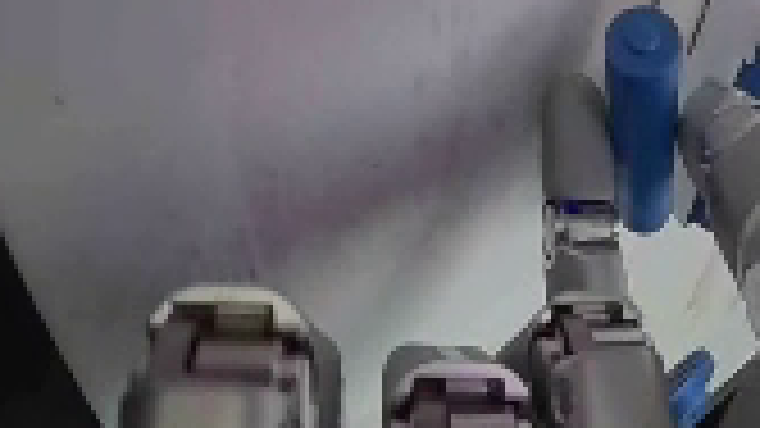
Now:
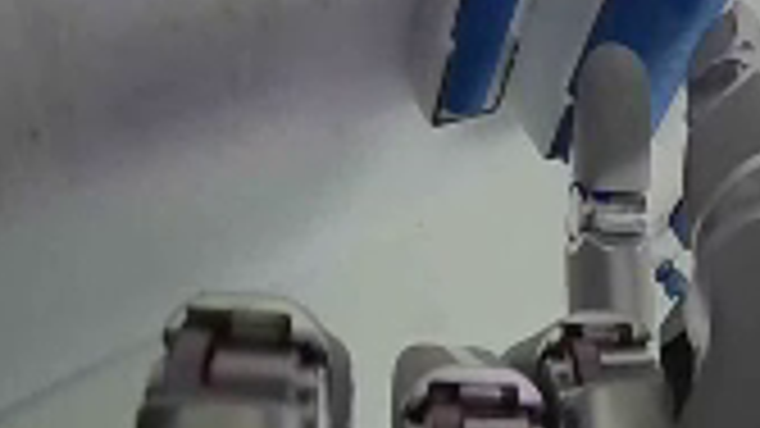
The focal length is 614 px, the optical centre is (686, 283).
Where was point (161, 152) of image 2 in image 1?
[351, 271]
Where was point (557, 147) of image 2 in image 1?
[698, 217]
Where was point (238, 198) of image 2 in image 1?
[415, 300]
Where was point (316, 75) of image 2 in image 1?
[485, 184]
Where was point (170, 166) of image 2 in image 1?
[359, 282]
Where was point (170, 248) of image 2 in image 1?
[354, 352]
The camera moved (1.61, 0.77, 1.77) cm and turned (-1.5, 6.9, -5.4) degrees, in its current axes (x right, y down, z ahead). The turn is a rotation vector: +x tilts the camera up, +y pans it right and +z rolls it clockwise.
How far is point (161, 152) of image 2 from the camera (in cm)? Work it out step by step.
In image 1: (351, 271)
Lens distortion: too large to triangulate
Estimated depth ≈ 8.9 cm
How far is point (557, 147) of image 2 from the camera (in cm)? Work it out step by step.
In image 1: (698, 217)
Lens distortion: too large to triangulate
Estimated depth ≈ 15.8 cm
